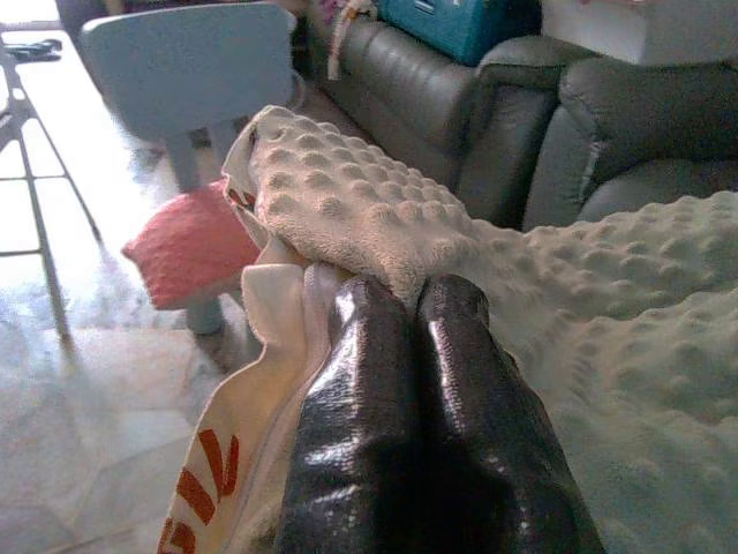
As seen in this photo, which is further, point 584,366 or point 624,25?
point 624,25

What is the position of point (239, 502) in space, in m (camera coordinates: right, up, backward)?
(-0.025, -0.042, -0.087)

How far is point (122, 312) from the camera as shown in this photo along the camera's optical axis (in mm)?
1113

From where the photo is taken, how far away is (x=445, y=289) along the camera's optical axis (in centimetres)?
8.6

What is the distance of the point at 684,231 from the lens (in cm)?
16.5

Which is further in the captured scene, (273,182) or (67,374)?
(67,374)

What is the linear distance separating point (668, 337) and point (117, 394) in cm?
104.6

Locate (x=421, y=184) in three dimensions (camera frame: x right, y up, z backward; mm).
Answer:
(16, 31, -157)

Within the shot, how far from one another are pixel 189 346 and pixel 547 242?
1.009 metres

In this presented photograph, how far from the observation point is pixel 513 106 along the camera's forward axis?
108.1cm

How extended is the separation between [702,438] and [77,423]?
3.480ft

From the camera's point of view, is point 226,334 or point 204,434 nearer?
point 204,434

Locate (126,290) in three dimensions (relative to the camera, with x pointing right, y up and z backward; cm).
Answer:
(-61.7, -3.1, -116.6)

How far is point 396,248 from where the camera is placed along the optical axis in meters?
0.105

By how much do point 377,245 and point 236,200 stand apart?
7.2 centimetres

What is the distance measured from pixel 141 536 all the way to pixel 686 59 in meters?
1.336

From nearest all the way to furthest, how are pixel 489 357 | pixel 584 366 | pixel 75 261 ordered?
pixel 489 357 < pixel 584 366 < pixel 75 261

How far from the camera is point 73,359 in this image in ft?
3.294

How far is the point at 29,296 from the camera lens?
1.131 meters

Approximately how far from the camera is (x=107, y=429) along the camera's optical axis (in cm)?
89.8

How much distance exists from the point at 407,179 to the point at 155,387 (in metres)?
0.974

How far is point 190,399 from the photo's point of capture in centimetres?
95.3

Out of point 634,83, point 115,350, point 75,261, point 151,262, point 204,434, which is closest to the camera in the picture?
point 204,434
